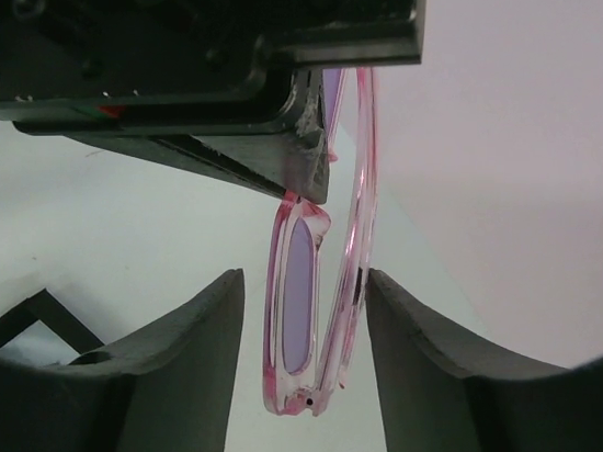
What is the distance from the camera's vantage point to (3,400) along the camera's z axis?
1.49 inches

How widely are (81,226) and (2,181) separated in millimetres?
69

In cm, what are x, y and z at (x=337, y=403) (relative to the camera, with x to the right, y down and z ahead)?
(3.7, 18.2, 43.7)

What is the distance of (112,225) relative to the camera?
0.387 meters

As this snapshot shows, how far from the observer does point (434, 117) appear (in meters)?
0.585

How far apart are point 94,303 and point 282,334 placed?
27.3 cm

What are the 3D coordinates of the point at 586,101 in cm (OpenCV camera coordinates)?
(32.2, -14.1, 47.8)

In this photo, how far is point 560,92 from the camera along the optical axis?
19.23 inches

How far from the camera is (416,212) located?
25.83 inches

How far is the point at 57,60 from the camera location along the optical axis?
6.0 centimetres

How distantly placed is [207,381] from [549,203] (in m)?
0.560

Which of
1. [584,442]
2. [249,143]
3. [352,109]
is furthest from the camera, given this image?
[352,109]

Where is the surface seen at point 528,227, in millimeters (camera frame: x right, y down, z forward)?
(304, 2, 566)

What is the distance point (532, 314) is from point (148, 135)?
65.7 cm

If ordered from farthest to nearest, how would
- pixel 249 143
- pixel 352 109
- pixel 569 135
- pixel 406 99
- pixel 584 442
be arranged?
pixel 352 109 → pixel 406 99 → pixel 569 135 → pixel 249 143 → pixel 584 442

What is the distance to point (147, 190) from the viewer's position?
424mm

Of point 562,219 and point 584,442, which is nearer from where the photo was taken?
point 584,442

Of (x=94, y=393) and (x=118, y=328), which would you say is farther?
(x=118, y=328)

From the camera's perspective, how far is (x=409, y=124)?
0.611m

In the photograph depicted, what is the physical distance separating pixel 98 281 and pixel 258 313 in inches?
5.99

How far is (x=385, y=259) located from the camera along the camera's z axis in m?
0.586

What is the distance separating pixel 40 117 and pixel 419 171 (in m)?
0.598

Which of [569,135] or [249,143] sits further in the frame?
[569,135]
